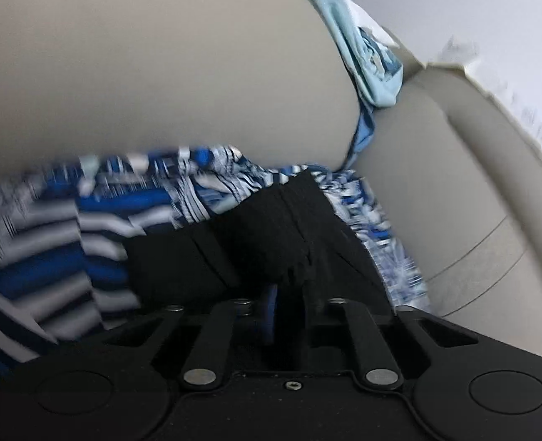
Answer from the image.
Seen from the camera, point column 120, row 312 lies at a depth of 12.8 centimetres.
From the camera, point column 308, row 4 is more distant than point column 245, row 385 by 28.7 centimetres.
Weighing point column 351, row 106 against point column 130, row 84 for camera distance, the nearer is point column 130, row 84.
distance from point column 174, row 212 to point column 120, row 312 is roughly 7.6 centimetres
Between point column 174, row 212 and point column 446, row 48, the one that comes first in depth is point column 174, row 212.
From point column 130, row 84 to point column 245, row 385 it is 15.4 centimetres.
